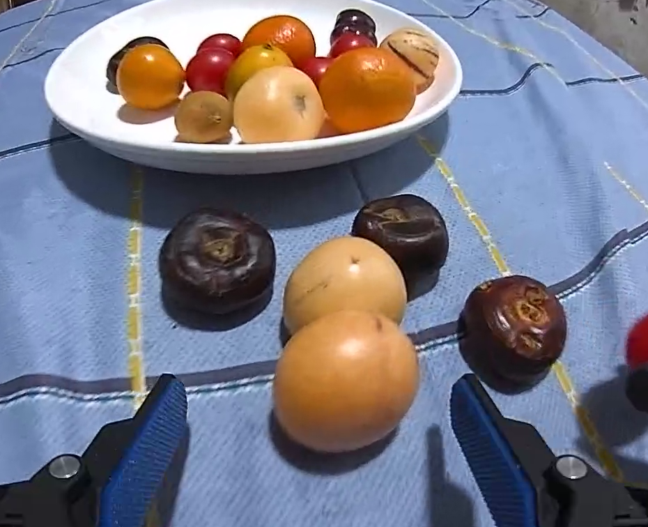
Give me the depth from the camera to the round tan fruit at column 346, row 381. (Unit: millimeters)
102 millimeters
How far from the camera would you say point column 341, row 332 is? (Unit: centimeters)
10.8 centimeters
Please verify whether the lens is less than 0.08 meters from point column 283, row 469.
No
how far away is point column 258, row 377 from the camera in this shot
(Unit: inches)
5.5 inches
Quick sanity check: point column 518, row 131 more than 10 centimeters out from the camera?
Yes
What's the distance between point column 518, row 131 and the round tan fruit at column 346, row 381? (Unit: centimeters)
22.9 centimeters
